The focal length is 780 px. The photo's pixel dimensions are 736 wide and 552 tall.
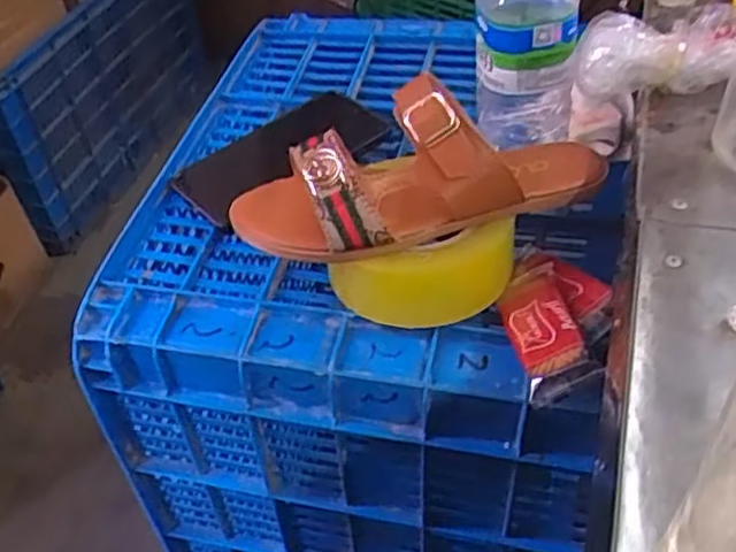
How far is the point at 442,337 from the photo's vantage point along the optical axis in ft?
1.576

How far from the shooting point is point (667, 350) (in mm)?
335

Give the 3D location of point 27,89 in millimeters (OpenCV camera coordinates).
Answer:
(-616, -338, 1400)

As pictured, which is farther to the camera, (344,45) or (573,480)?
(344,45)

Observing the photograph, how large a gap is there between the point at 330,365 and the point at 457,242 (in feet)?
0.349

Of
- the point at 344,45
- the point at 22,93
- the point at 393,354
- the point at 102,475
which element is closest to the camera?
the point at 393,354

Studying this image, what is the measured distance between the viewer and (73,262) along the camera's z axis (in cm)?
159.9

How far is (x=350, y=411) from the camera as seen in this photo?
49.7cm

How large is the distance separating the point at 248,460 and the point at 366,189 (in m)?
0.244

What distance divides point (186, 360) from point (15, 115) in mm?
1060

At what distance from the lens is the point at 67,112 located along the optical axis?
1522mm

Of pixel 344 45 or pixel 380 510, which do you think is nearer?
pixel 380 510

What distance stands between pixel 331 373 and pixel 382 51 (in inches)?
15.04

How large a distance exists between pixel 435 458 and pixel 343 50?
1.355 ft

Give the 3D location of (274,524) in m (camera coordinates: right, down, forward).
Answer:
(-0.078, 0.207, 0.643)

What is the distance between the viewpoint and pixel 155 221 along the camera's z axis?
0.593 meters

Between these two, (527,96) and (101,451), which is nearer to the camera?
(527,96)

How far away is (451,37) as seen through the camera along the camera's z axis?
71.7 cm

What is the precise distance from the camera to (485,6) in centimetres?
48.8

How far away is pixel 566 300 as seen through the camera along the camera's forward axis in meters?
0.469

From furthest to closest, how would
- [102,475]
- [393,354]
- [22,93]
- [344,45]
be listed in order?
[22,93] > [102,475] > [344,45] > [393,354]

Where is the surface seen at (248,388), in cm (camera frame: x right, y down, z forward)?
(-7.7, 7.3, 50.2)

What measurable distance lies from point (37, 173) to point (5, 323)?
0.287 m
